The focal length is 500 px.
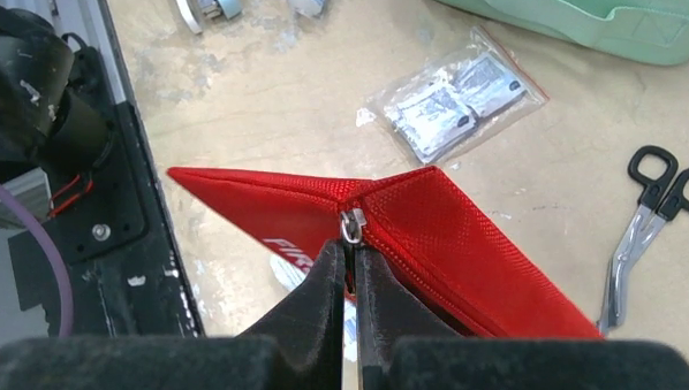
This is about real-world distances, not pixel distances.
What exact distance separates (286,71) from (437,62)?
130mm

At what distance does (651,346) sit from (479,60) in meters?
0.403

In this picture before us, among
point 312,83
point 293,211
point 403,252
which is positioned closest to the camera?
point 403,252

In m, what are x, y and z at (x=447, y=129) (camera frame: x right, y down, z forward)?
(0.079, -0.050, 0.384)

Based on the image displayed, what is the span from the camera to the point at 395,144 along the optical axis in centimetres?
40.1

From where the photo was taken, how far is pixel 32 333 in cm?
39.0

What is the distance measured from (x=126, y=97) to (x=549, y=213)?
37.1 centimetres

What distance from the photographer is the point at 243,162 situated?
41.8cm

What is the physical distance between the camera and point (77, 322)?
385mm

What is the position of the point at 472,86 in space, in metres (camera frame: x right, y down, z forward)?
(0.103, -0.087, 0.398)

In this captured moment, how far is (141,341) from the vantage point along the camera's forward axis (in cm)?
3.4

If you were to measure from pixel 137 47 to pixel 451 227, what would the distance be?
424 millimetres

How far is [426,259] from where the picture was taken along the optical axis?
0.144 meters

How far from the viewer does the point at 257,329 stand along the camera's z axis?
8.2 centimetres

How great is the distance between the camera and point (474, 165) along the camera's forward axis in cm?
38.6

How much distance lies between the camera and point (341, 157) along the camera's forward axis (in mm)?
405

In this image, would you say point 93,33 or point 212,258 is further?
point 93,33

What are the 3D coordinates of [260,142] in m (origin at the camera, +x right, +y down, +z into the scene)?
(-0.070, -0.044, 0.422)

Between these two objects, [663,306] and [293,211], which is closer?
[293,211]

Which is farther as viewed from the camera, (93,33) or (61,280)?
(93,33)

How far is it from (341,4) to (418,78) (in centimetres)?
10.9

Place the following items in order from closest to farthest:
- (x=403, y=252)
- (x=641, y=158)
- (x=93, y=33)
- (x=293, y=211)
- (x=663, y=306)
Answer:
(x=403, y=252)
(x=293, y=211)
(x=663, y=306)
(x=641, y=158)
(x=93, y=33)

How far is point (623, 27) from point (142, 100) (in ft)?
1.309
